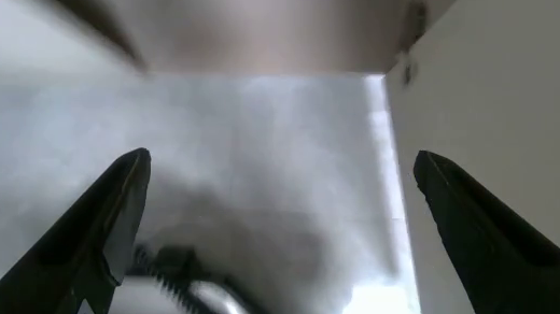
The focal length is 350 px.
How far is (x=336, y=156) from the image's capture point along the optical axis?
66.1 centimetres

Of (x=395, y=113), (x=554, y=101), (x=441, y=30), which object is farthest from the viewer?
(x=395, y=113)

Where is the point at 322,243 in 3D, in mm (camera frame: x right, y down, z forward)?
(80, 164, 664)

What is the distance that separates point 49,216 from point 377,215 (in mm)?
657

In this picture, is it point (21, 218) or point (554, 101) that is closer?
point (554, 101)

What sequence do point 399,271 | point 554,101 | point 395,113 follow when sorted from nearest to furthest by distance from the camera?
1. point 554,101
2. point 395,113
3. point 399,271

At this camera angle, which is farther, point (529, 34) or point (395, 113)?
point (395, 113)

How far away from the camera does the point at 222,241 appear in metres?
0.675

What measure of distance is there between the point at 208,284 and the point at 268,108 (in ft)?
1.143

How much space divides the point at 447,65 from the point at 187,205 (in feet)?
1.686

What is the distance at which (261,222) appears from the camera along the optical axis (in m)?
0.671

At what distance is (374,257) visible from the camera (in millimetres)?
658

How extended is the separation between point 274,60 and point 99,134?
0.388 m

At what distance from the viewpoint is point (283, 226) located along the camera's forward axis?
0.669m

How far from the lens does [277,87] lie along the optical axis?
66.5 centimetres

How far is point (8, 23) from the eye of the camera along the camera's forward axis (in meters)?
0.320

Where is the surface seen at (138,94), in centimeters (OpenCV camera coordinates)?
(-27.6, -12.3, 67.4)

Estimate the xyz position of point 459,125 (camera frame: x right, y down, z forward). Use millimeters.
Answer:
(158, -28, 319)

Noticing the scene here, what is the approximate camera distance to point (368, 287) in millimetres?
657

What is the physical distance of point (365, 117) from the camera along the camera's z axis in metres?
0.658

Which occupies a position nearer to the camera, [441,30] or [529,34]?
[529,34]

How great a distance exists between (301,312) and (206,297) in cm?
28.8

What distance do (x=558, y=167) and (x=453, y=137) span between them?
0.426 ft
